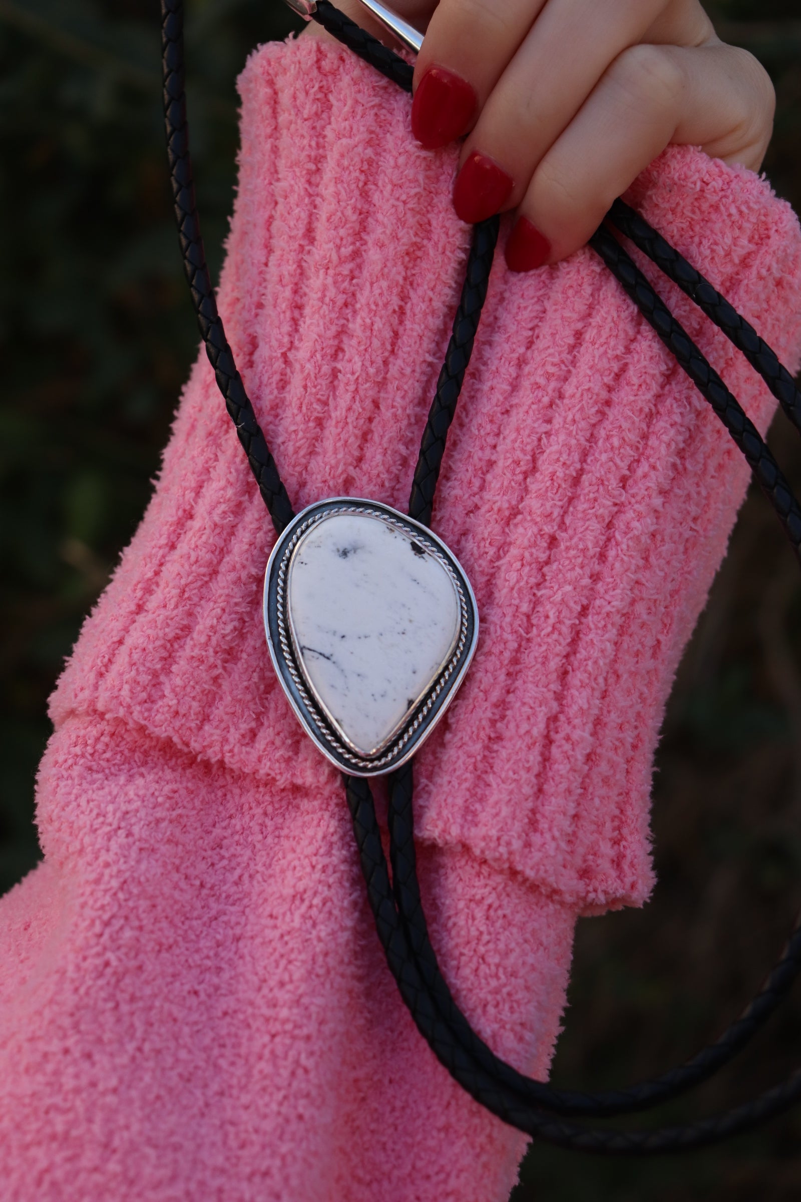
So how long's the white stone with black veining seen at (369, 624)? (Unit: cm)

4.0

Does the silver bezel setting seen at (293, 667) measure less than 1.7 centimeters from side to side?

Nope.

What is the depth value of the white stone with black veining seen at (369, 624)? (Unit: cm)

20.5

